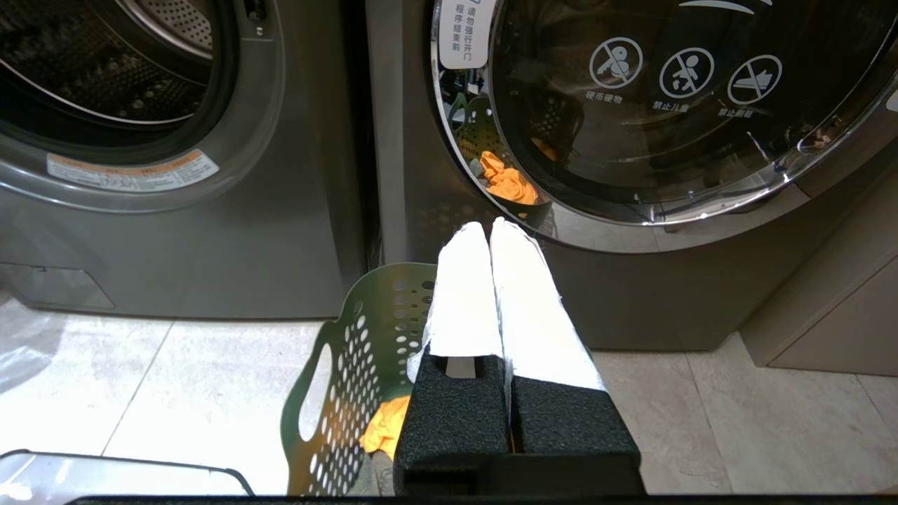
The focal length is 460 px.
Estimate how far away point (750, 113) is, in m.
0.498
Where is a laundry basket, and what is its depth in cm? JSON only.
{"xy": [366, 342], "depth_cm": 63.4}
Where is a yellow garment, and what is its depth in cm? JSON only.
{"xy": [509, 186], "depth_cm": 57.5}
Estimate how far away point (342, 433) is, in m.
0.556
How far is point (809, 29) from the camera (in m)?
0.436
